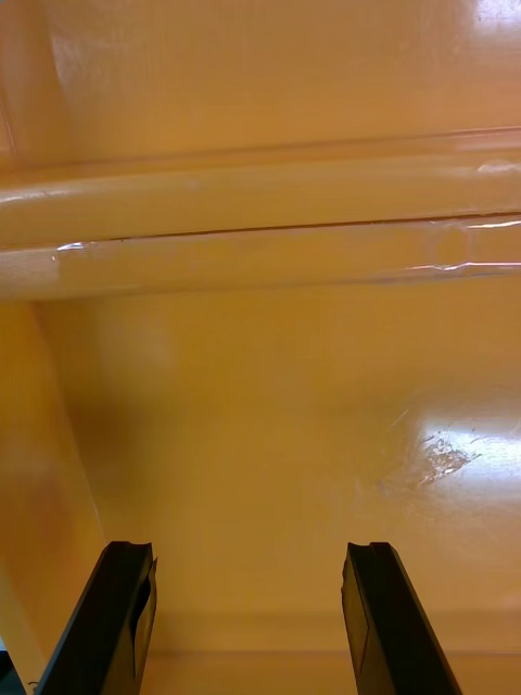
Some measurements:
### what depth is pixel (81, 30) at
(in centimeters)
Approx. 14.6 cm.

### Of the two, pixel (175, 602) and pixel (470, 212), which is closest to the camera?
Pixel (470, 212).

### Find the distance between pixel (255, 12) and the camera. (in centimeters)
Approx. 14.3 cm.

